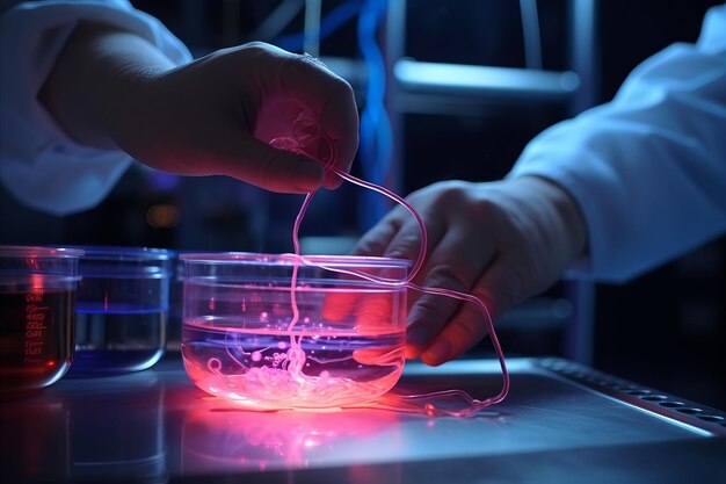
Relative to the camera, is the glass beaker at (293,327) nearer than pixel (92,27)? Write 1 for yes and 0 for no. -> 1
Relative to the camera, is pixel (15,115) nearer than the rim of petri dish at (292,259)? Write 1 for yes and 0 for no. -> 0
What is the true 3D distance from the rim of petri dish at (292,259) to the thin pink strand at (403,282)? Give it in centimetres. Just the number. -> 6.0
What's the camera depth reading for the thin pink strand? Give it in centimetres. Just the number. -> 49.9
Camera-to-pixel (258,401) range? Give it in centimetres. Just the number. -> 47.9
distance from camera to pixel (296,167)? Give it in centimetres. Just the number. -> 46.6
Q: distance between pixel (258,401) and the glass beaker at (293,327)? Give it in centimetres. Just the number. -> 3.8
